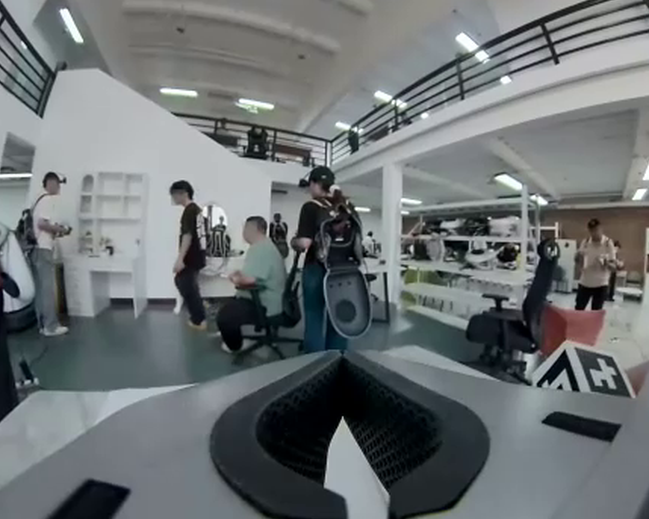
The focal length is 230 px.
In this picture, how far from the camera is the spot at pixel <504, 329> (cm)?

126.0 cm.

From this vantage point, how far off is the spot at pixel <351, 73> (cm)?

417.0 cm.

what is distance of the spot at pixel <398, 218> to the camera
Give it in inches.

138.4 in.

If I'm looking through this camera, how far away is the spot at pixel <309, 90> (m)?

5.786 m.

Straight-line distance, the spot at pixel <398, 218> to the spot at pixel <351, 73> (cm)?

363.7 cm.

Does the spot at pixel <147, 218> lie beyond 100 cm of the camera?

Yes.

